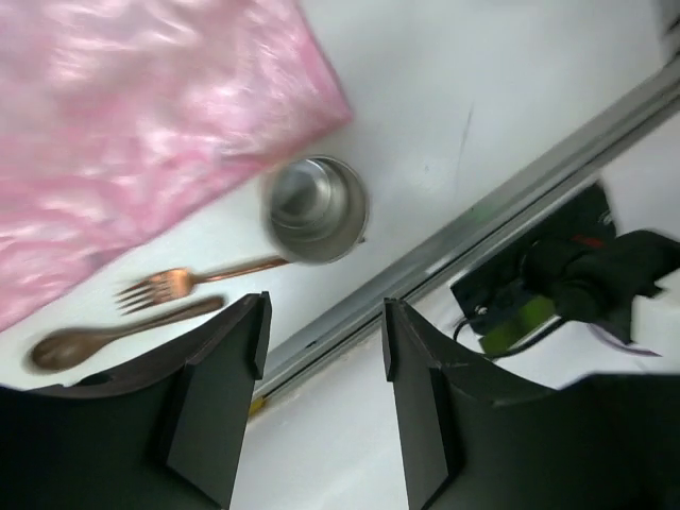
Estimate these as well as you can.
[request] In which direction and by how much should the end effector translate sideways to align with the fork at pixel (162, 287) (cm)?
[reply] 14.8 centimeters to the left.
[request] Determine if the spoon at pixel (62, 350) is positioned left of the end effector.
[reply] Yep.
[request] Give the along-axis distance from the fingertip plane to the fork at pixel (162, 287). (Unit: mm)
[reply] Around 125 millimeters.
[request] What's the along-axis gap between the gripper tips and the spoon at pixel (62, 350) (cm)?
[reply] Around 7.4 centimeters.
